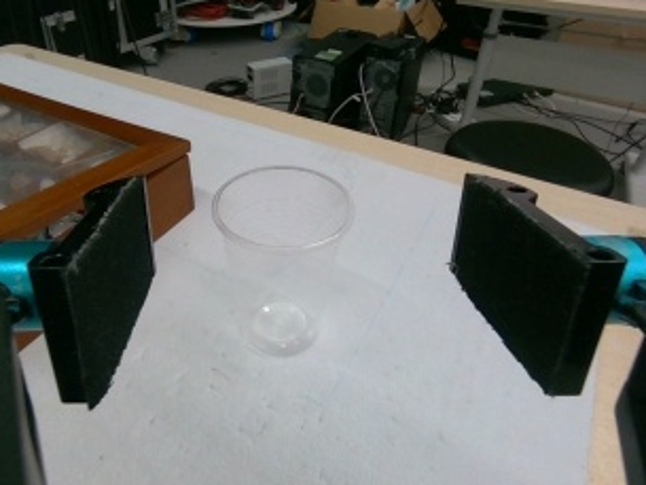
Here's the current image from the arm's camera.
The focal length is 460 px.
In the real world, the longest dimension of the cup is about 10.4 centimeters.
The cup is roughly 5.5 centimeters across.
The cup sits 26.4 centimeters from the camera.
